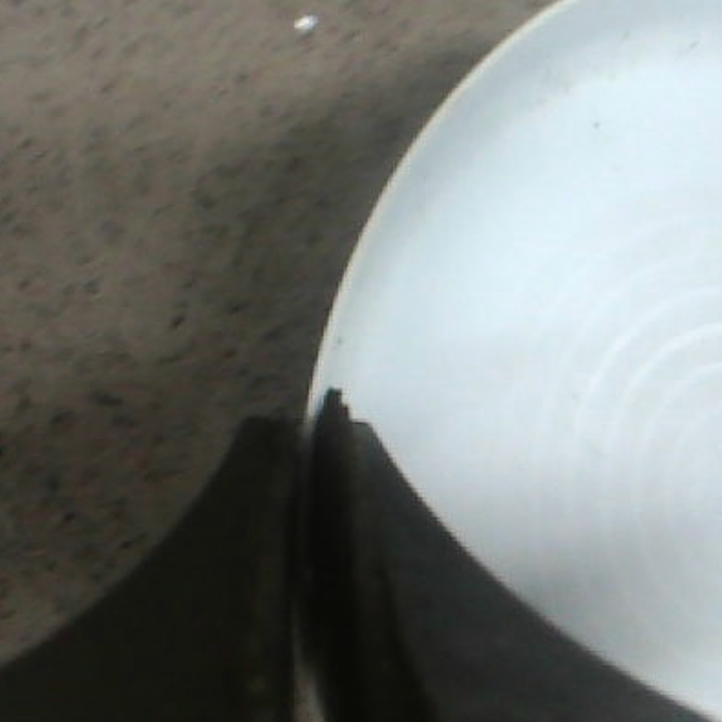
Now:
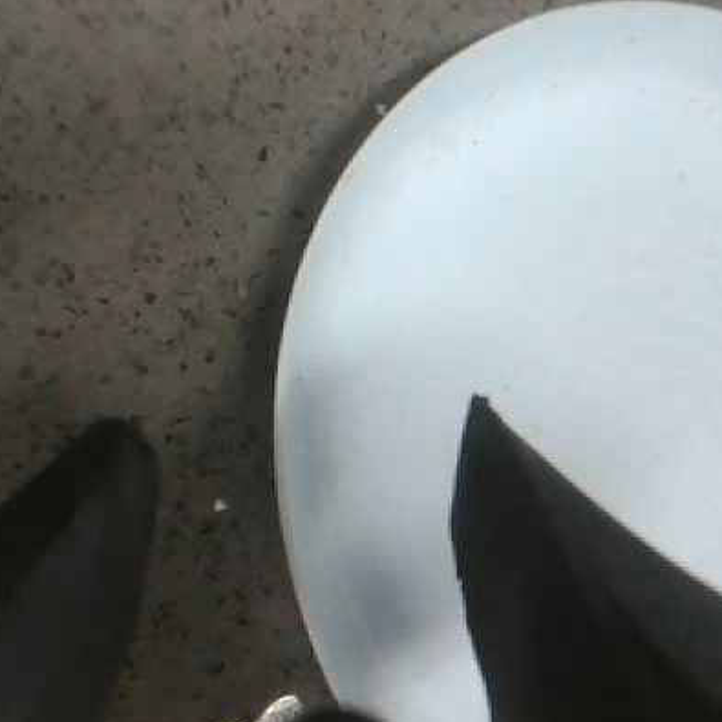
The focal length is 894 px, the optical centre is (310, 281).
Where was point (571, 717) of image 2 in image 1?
on the gripper
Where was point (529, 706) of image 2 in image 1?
on the gripper
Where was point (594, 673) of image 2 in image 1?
on the gripper
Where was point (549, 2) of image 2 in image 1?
out of view
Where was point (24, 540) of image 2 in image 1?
on the gripper
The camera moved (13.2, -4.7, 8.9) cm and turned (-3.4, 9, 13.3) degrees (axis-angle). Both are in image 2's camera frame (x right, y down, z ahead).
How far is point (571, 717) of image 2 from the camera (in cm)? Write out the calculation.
Match in image 1: it moves with the camera, so can't triangulate
Depth by eye ≈ 8.5 cm
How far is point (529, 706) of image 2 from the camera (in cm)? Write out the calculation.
Match in image 1: it moves with the camera, so can't triangulate
Depth by eye ≈ 9.6 cm
